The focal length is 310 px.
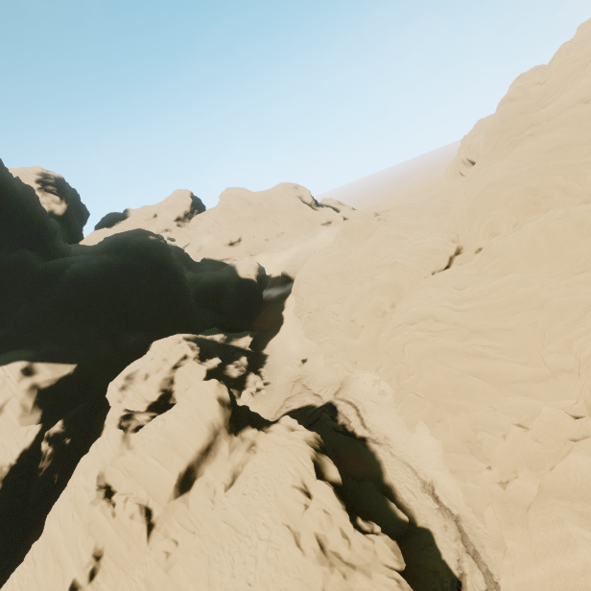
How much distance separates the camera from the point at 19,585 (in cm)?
1887

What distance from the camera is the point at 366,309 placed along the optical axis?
35.6 m

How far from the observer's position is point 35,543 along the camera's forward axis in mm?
21062

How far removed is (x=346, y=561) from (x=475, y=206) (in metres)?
30.7

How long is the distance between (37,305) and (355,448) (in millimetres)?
48245

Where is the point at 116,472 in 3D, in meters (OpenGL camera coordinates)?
(-12.30, -12.20, -21.04)

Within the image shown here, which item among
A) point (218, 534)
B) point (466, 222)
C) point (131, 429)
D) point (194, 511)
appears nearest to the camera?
point (218, 534)

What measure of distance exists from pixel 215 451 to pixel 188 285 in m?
43.0

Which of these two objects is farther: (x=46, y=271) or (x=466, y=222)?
(x=46, y=271)

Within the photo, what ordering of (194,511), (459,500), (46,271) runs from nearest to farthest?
(194,511)
(459,500)
(46,271)

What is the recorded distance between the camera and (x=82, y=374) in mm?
40707

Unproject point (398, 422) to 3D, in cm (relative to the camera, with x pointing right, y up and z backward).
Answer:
(979, -1208, -2887)

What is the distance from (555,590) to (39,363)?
49.5 m

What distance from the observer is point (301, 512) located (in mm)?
18383

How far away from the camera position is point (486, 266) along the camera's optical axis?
82.5 ft

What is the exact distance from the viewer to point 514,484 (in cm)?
646

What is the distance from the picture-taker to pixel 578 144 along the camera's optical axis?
25828 millimetres

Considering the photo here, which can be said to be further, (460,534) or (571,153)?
(571,153)

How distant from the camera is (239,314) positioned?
6459cm

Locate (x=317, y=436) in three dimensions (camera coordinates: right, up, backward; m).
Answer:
(1.82, -11.82, -25.58)

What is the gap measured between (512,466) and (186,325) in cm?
5603

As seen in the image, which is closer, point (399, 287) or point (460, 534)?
point (460, 534)

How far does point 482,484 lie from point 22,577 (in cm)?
2788
